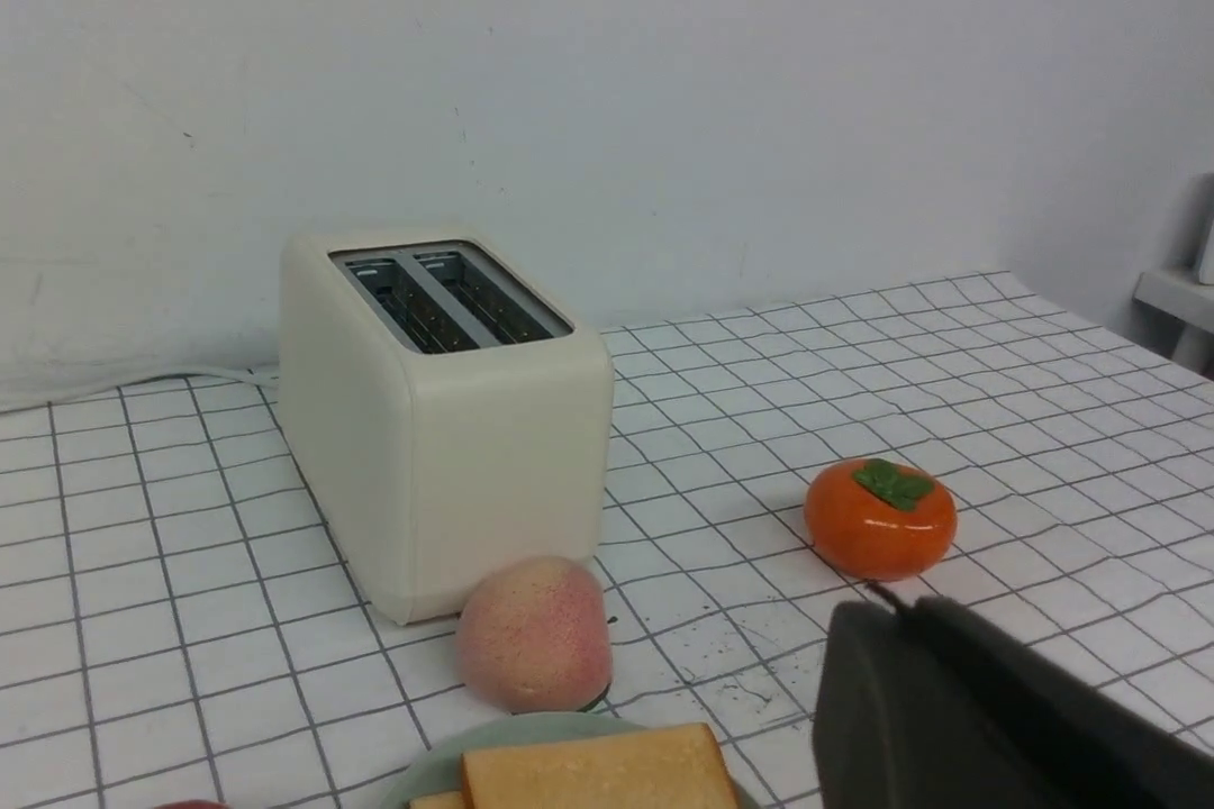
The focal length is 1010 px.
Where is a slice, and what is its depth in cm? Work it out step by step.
Pixel: (646, 767)
Endpoints: (462, 766), (724, 766)
Span in pixels = 724 - 462 = 262 px
Real span ~ 11.4 cm
Distance from the camera = focal length * real span / span in pixels = 1010 * 11.4 / 262 = 43.9 cm
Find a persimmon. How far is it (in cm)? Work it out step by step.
Pixel: (881, 520)
Endpoints: (880, 458), (880, 580)
Span in pixels = 580 - 458 = 122 px
Real span ~ 7.6 cm
Distance from the camera = focal length * real span / span in pixels = 1010 * 7.6 / 122 = 62.9 cm
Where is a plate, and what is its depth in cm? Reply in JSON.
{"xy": [432, 776], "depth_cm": 45.6}
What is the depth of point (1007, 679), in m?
0.096
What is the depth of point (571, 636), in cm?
47.8
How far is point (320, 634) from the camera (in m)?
0.547
